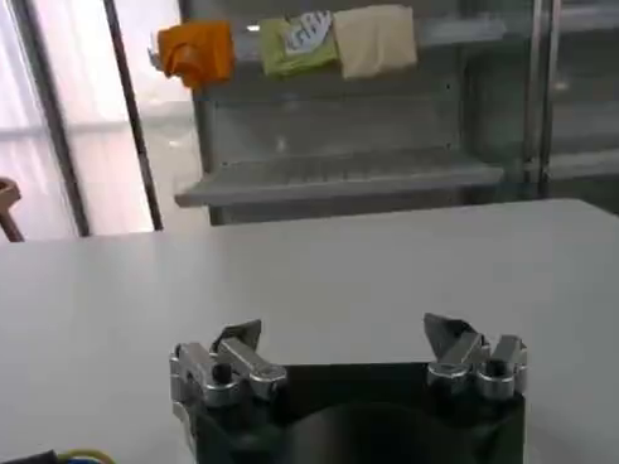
Input: How far does the camera sit from point x=346, y=213?
Output: 59.6 inches
Input: Depth to point x=3, y=336, please.
Output: 14.9 inches
Input: Could you estimate how far point x=22, y=95 is from the camera?
Output: 70.5 inches
Input: I'd like to know the distance between point x=22, y=95 and point x=551, y=317.
Output: 83.1 inches
Input: Where along the depth axis is point x=551, y=317, counting from the camera?
Output: 12.1 inches
Input: Is point x=73, y=226 more distant from the camera than 100 inches?
Output: no
